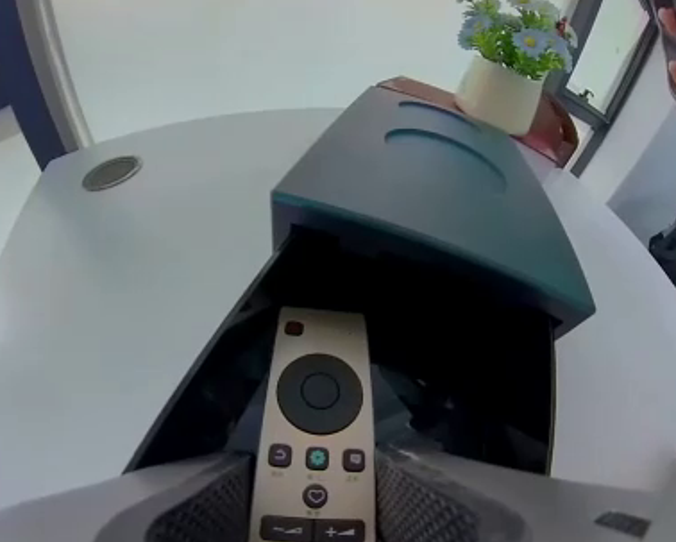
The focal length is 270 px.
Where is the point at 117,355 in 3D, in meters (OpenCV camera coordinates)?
(-0.114, 0.040, 0.108)

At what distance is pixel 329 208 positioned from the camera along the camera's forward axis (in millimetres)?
107

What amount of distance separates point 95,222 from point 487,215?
266mm

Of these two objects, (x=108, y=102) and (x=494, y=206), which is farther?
(x=108, y=102)

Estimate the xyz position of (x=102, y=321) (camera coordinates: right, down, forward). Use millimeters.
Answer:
(-133, 24, 119)

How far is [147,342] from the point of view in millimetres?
116

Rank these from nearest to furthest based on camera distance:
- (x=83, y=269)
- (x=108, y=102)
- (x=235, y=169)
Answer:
(x=83, y=269) → (x=235, y=169) → (x=108, y=102)

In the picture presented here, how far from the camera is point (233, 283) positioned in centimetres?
15.0

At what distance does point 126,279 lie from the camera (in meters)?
0.140

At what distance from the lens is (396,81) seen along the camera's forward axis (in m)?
0.395

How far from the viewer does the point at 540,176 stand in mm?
335

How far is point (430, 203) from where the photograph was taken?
12.2 cm

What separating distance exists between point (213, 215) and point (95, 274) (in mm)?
92

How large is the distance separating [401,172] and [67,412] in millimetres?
206

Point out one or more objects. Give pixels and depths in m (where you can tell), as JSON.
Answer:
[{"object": "blue lid", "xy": [422, 195], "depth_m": 0.123}, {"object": "remote", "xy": [315, 457]}, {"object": "box", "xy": [202, 374]}]

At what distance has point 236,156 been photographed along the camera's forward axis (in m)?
0.251

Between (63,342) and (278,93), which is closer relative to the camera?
(63,342)

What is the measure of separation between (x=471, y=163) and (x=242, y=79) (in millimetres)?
658
